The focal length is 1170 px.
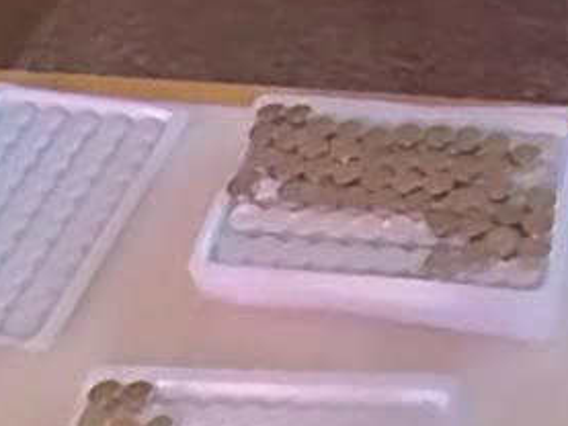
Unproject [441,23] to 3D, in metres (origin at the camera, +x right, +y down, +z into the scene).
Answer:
(0.230, -0.276, 1.692)

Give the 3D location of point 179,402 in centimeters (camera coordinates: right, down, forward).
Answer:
(-3.5, 6.4, 40.2)

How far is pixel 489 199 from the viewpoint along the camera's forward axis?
0.42 metres

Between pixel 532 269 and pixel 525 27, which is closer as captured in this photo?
pixel 532 269

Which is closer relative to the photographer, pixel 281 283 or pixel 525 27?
pixel 281 283

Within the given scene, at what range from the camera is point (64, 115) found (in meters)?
0.52

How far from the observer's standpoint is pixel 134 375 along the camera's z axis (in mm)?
408

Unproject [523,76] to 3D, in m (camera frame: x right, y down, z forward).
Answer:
(0.329, -0.188, 1.589)

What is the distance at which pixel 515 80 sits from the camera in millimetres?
1596

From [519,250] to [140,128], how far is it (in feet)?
0.60

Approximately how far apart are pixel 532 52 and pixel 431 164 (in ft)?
4.06

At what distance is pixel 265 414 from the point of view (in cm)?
39.5

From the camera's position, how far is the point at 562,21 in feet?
5.50

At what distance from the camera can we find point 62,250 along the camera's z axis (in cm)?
46.3

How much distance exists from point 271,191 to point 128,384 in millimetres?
89

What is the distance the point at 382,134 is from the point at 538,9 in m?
1.32

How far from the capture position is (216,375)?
0.41 metres

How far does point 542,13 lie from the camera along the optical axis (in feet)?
5.54

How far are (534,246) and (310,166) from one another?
93 millimetres
